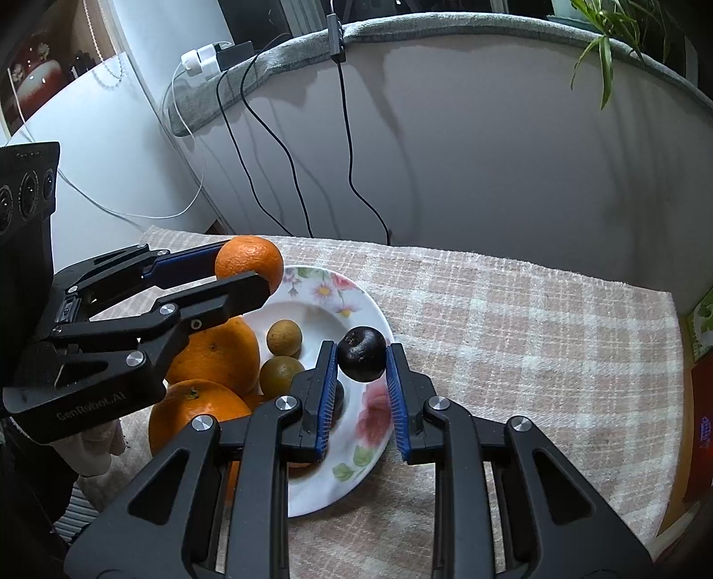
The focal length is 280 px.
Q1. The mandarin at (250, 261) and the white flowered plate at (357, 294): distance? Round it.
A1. 8 centimetres

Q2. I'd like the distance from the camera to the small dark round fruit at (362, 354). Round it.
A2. 12 centimetres

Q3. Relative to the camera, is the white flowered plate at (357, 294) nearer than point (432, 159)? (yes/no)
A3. yes

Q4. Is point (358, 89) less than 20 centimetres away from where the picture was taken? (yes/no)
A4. no

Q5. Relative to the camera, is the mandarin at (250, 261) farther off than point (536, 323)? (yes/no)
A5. no

